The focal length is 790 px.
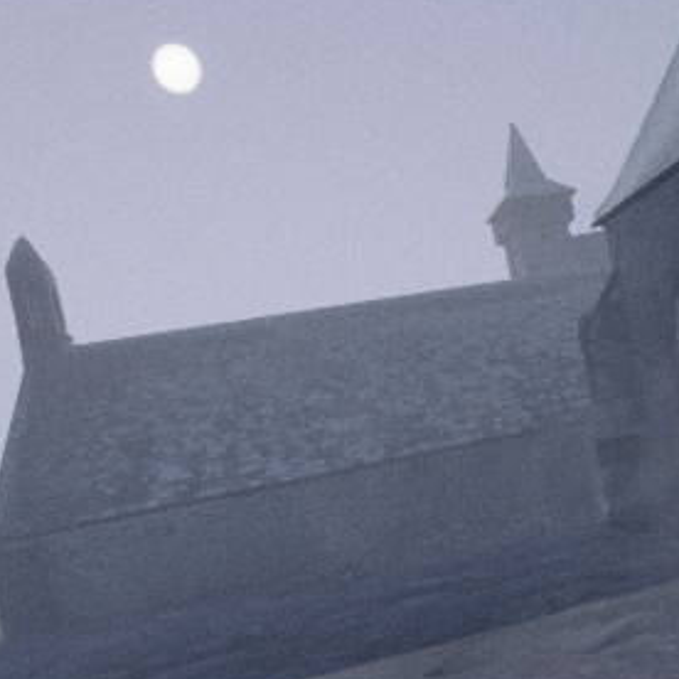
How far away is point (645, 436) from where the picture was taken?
17.3 meters

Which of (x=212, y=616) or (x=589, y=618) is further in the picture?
(x=212, y=616)

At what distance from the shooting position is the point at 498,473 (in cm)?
2557

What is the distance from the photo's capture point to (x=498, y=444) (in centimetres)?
2573

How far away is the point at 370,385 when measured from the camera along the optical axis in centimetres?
2846

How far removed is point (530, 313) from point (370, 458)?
33.7ft

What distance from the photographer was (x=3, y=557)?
957 inches

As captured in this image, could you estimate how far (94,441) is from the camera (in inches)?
1086

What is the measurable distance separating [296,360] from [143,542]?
867 cm

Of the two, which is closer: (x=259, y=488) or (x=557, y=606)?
(x=557, y=606)

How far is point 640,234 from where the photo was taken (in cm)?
1678

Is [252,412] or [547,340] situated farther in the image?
[547,340]

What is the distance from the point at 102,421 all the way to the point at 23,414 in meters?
2.59

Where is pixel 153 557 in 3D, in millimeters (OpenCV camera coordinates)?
(-5460, 6731, 24809)

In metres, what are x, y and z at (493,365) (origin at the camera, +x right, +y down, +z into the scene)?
(5.74, 1.00, 28.74)

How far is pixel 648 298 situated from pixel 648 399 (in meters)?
2.40

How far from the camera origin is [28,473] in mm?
26704

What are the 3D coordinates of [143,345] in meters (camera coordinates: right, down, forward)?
(-6.95, 0.48, 31.75)

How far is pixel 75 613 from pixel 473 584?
13.5 metres

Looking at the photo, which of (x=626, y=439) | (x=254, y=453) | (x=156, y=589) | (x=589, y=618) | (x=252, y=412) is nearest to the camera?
(x=589, y=618)

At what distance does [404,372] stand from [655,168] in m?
14.5

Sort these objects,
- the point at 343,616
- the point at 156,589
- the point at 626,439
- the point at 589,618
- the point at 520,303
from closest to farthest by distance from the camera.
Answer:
1. the point at 589,618
2. the point at 343,616
3. the point at 626,439
4. the point at 156,589
5. the point at 520,303

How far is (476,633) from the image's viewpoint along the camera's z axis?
495 inches
